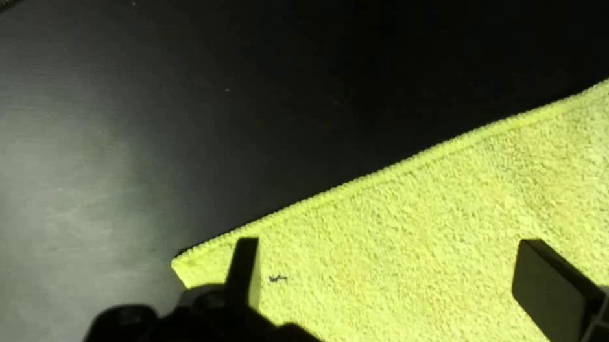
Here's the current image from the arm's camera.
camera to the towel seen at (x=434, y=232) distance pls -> In this image, the depth of the towel seen at (x=434, y=232) is roughly 23.7 cm.
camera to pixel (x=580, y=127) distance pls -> In this image, the depth of pixel (x=580, y=127) is roughly 21.5 cm.
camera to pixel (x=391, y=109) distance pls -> In this image, the depth of pixel (x=391, y=109) is roughly 21.0 cm.
